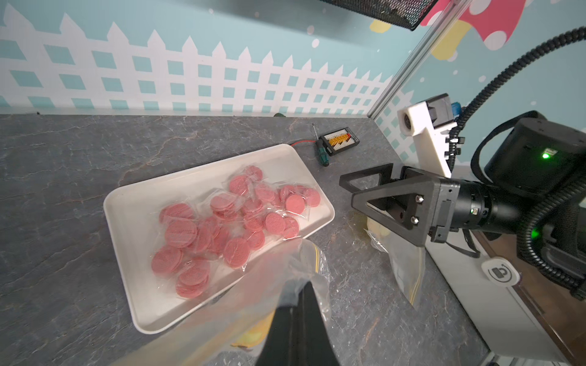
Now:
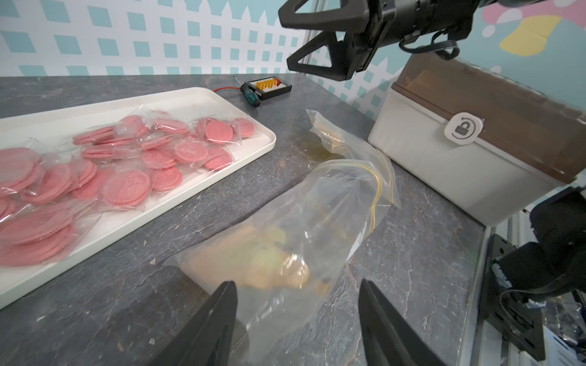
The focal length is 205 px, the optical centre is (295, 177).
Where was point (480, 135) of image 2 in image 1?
[513, 287]
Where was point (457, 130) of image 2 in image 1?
[494, 270]
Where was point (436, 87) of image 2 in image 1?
hidden
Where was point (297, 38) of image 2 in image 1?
[379, 88]
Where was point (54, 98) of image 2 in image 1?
[192, 142]
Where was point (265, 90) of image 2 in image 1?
[335, 147]
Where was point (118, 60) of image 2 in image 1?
[232, 100]
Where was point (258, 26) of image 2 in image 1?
[347, 78]
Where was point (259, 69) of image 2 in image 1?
[335, 110]
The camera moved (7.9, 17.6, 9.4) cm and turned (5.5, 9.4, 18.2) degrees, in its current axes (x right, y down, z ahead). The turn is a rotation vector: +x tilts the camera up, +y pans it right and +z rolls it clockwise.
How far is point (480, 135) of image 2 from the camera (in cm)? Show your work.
Same point in image 1: (513, 287)
Lens distortion: small, but non-square pixels can throw off triangulation
Depth ≈ 36.0 cm
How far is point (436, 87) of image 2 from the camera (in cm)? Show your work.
Same point in image 1: hidden, so can't triangulate
Depth ≈ 39.0 cm
